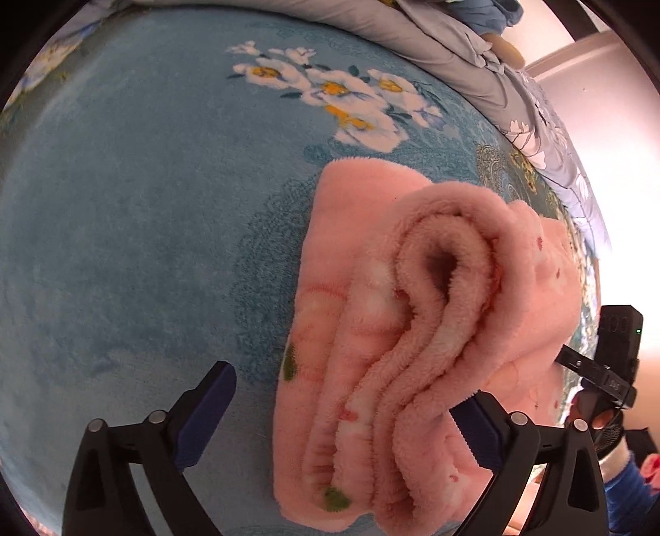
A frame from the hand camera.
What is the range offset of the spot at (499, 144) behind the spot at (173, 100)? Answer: 15.0 centimetres.
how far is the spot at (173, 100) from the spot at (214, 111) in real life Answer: 4.5 centimetres.
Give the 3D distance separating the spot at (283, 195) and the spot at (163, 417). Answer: 14.7 centimetres.
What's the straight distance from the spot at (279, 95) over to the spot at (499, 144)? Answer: 33.2 centimetres.
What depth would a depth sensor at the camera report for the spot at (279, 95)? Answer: 17.0 centimetres.
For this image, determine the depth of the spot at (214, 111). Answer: 14.8 centimetres.
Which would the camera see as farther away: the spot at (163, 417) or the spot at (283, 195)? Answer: The spot at (283, 195).
